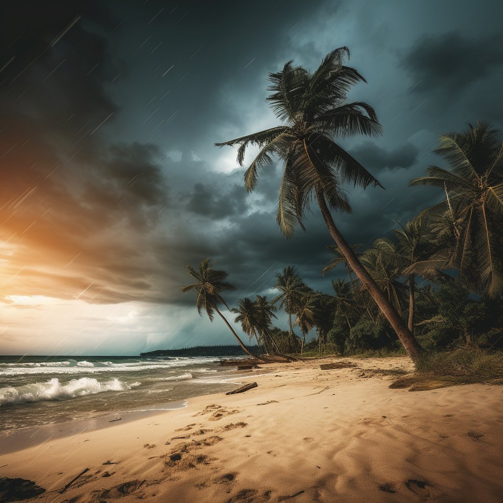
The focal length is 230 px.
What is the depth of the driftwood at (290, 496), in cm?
190.5
